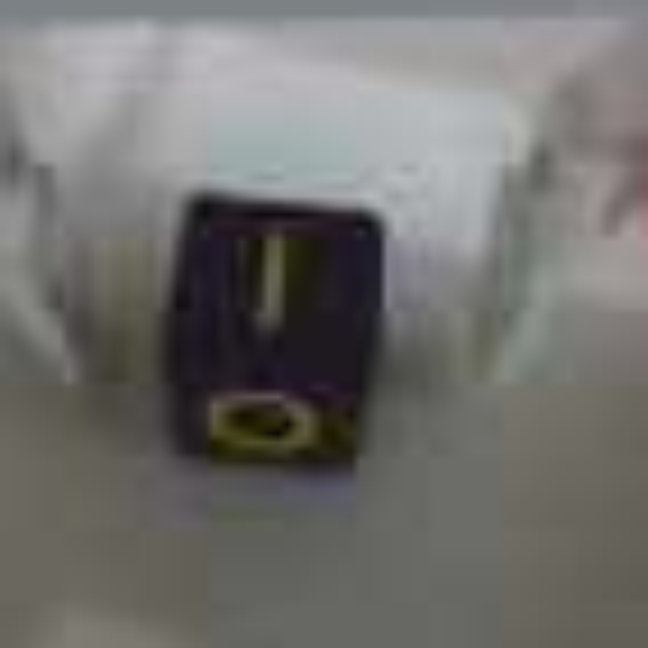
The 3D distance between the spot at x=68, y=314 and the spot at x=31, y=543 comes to 4.2 centimetres.
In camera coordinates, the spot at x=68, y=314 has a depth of 17.9 centimetres.
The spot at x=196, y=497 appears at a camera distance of 17.2 centimetres.
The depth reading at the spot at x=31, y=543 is 16.4 centimetres.
